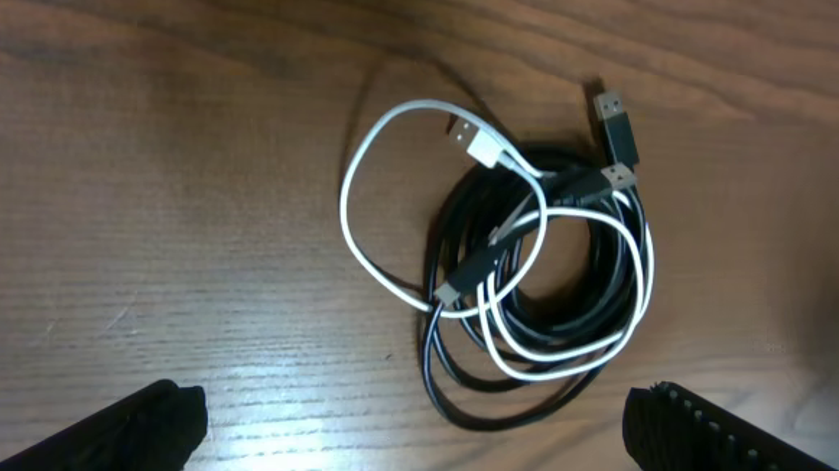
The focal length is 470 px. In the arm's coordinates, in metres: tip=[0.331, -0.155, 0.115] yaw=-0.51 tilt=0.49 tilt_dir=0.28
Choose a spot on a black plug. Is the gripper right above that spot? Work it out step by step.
Black plug: pixel (614, 124)
Where the gripper would land: (317, 288)
Offset right in the picture: about 0.143 m
Offset up in the picture: about 0.078 m
Picture right, in the arm's axes = (cos(yaw), sin(yaw)) = (cos(-0.51), sin(-0.51)) = (0.873, -0.488)
Picture up, in the arm's axes = (-sin(yaw), cos(yaw)) = (0.488, 0.873)
Move = offset right * picture right + offset up * picture up = 0.143 * (0.873, -0.488) + 0.078 * (0.488, 0.873) = (0.163, -0.002) m
New position = tip + move = (0.331, -0.155) + (0.163, -0.002) = (0.494, -0.157) m
Distance to move = sqrt(0.163^2 + (-0.002)^2) = 0.163 m
Lined up (within 0.02 m)? 0.163 >= 0.02, so no
